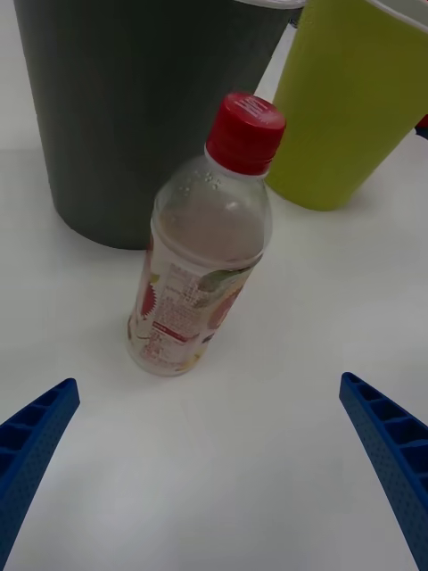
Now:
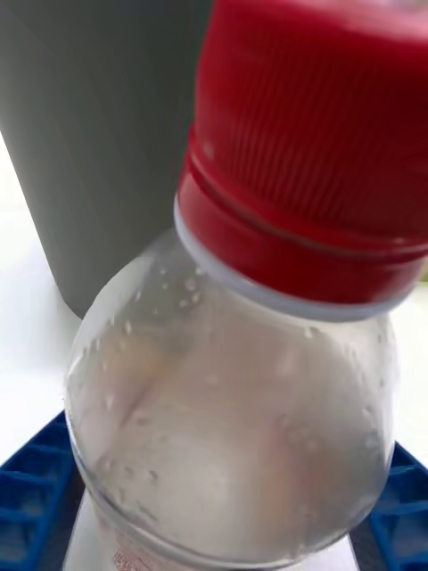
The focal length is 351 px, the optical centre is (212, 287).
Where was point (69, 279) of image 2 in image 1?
[78, 204]
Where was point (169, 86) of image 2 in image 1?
[169, 88]
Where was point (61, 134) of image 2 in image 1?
[100, 107]
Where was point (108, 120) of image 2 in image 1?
[132, 102]
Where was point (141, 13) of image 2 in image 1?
[159, 54]
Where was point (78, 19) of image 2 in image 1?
[125, 52]
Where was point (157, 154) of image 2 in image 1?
[158, 122]
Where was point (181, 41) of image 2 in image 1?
[178, 67]
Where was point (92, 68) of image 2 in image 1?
[128, 75]
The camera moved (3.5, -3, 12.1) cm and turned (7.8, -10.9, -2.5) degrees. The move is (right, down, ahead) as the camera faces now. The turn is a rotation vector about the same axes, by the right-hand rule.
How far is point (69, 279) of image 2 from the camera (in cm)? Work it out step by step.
In image 1: (78, 204)
Lens distortion: small
With the camera's turn undone = (78, 204) rotated by (-7.8, 10.9, 2.5) degrees = (155, 252)
Shift in x = 155 - 69 = 86 px
Pixels from centre = 155 - 212 = -57 px
Depth = (focal length * move right - pixels from centre * move ahead) / shift = (351 * 3.5 - (-57) * 12.1) / 86 = (1228.5 - (-689.7)) / 86 = 1918.2 / 86 = 22.3 cm
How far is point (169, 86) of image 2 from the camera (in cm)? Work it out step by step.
In image 1: (169, 88)
Lens distortion: small
With the camera's turn undone = (169, 88) rotated by (-7.8, 10.9, 2.5) degrees = (244, 147)
Shift in x = 244 - 169 = 75 px
Pixels from centre = 244 - 212 = 32 px
Depth = (focal length * move right - pixels from centre * move ahead) / shift = (351 * 3.5 - 32 * 12.1) / 75 = (1228.5 - 387.2) / 75 = 841.3 / 75 = 11.2 cm
